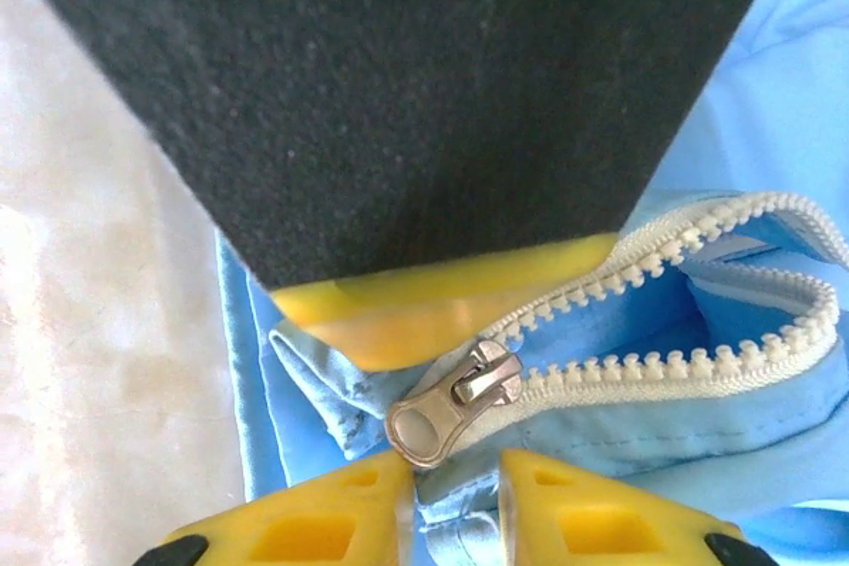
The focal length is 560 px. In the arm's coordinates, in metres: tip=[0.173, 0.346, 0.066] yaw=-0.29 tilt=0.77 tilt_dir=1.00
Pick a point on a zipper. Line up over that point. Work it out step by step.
Zipper: at (669, 371)
Going straight down, the gripper lands at: (459, 477)
Offset right in the picture ≈ 0.028 m
Offset up in the picture ≈ 0.016 m
Picture right, in the arm's axes = (cos(yaw), sin(yaw)) = (cos(-0.29), sin(-0.29)) = (0.958, -0.286)
Picture up, in the arm's axes = (-sin(yaw), cos(yaw)) = (0.286, 0.958)
Move = offset right × picture right + offset up × picture up = 0.028 × (0.958, -0.286) + 0.016 × (0.286, 0.958) = (0.031, 0.007) m
Goal = tip + move = (0.173, 0.346) + (0.031, 0.007) = (0.204, 0.353) m
Distance to move = √(0.031² + 0.007²) = 0.032 m
Already lined up (within 0.02 m)? 0.032 ≥ 0.02, so no
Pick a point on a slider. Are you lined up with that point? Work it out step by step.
Slider: at (458, 400)
Going straight down, the gripper lands at: (459, 477)
Offset right in the picture ≈ -0.002 m
Offset up in the picture ≈ 0.012 m
Picture right, in the arm's axes = (cos(yaw), sin(yaw)) = (cos(-0.29), sin(-0.29)) = (0.958, -0.286)
Picture up, in the arm's axes = (-sin(yaw), cos(yaw)) = (0.286, 0.958)
Move = offset right × picture right + offset up × picture up = -0.002 × (0.958, -0.286) + 0.012 × (0.286, 0.958) = (0.002, 0.012) m
Goal = tip + move = (0.173, 0.346) + (0.002, 0.012) = (0.175, 0.358) m
Distance to move = √(0.002² + 0.012²) = 0.012 m
Lined up (within 0.02 m)? 0.012 < 0.02, so yes
